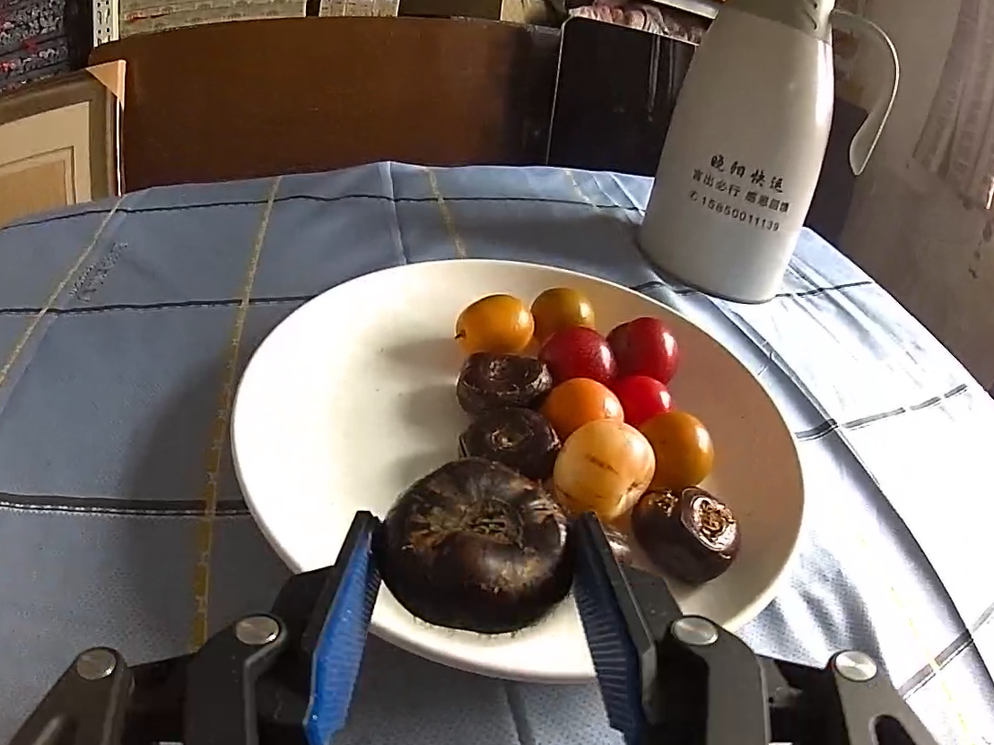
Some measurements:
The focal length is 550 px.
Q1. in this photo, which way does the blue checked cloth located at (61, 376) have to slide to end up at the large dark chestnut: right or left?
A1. right

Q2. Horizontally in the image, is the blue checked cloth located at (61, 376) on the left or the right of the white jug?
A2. left

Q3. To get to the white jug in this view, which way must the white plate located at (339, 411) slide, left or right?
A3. right

